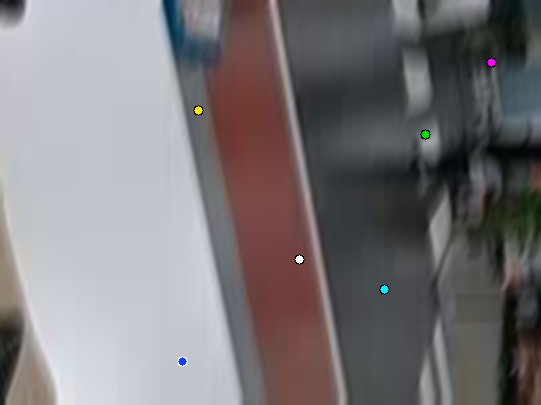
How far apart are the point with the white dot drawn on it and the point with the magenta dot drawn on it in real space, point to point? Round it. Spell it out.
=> one thousand ninety-seven centimetres
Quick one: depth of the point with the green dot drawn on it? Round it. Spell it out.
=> seven hundred twenty-five centimetres
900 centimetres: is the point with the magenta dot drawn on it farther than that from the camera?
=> yes
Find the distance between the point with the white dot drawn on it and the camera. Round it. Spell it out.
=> three hundred eight centimetres
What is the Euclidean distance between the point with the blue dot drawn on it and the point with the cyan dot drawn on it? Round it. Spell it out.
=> four hundred eighteen centimetres
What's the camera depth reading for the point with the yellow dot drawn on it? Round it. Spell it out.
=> two hundred thirty-one centimetres
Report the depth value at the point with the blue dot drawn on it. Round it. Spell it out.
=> fifty-one centimetres
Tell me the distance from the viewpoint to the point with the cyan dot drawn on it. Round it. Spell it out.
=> four hundred fifty-four centimetres
